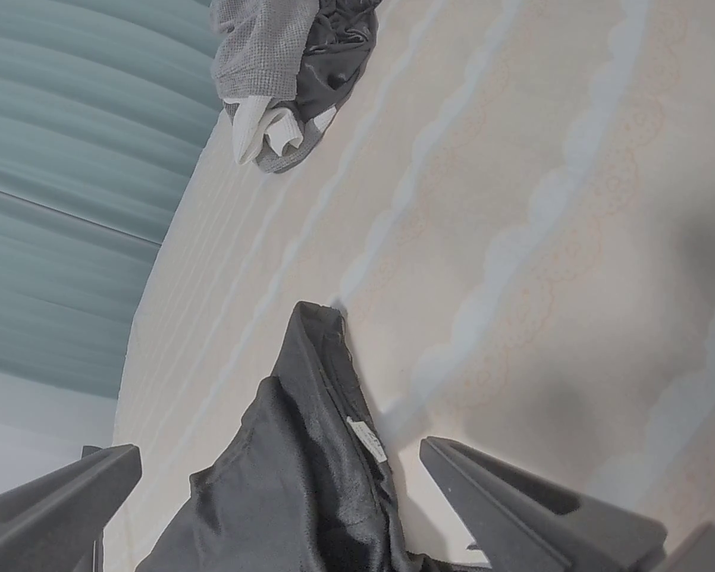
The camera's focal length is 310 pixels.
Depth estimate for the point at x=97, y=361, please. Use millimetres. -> 1685 mm
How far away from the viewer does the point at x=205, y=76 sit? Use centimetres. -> 109.4 cm
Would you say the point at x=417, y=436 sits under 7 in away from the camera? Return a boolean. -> true
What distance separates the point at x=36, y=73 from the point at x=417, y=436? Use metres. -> 1.769 m
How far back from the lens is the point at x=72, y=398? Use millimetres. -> 1680 mm
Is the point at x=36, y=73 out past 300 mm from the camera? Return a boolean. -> true
